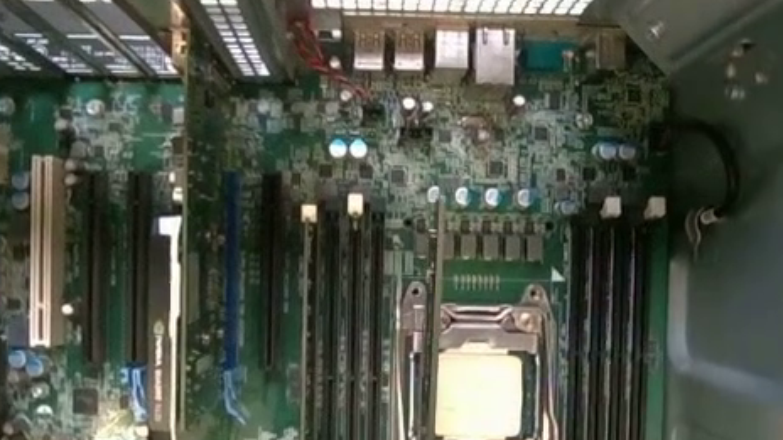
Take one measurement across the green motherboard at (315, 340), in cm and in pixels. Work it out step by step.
Physical size ≈ 30.5 cm
Opposite edges: (10, 358), (664, 320)
Size in pixels = sqrt((664 - 10)^2 + (358 - 320)^2) = 655 px
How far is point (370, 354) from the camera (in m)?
0.31
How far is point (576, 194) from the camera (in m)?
0.31
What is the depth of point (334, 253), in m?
0.31
